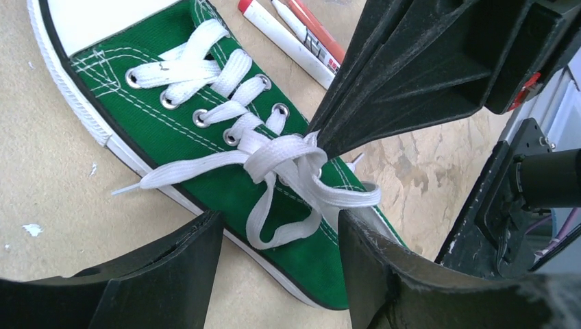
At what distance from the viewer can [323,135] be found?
0.424 ft

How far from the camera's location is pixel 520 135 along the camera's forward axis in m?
0.371

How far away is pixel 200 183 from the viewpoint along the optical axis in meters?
0.147

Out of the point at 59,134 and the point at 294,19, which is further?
the point at 294,19

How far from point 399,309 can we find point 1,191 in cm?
17.4

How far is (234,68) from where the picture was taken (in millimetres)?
140

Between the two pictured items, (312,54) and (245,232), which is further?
(312,54)

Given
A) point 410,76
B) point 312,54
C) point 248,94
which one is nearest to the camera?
point 410,76

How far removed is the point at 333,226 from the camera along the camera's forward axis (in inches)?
6.19

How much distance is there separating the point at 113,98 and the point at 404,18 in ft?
0.418

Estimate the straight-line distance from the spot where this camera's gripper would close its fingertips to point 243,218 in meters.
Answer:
0.020

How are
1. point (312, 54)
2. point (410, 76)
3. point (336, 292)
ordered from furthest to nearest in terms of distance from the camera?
point (312, 54) > point (336, 292) > point (410, 76)

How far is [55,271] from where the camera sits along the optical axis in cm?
14.0

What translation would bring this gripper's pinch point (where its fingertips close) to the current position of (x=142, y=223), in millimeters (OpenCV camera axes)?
(-76, 6, 13)

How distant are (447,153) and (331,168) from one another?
212 mm

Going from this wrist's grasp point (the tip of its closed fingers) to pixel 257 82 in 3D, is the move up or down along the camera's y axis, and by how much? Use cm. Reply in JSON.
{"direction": "up", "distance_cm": 6.6}

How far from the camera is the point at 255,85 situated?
5.61 inches

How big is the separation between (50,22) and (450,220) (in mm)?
333

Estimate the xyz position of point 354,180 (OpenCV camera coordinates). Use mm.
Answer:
(32, 7, 157)

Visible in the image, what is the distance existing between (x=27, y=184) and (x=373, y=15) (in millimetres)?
172

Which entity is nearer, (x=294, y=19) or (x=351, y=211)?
(x=351, y=211)

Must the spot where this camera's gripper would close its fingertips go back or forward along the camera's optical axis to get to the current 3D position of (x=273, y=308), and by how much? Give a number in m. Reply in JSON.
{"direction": "forward", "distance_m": 0.043}

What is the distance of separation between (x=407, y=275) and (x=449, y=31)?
3.59 inches

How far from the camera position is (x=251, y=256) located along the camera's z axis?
0.175 m

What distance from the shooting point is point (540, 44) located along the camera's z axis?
9.9cm

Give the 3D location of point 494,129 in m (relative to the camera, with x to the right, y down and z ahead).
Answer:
(0.247, -0.047, 0.361)

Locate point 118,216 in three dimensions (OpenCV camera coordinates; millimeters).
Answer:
(-94, 26, 156)
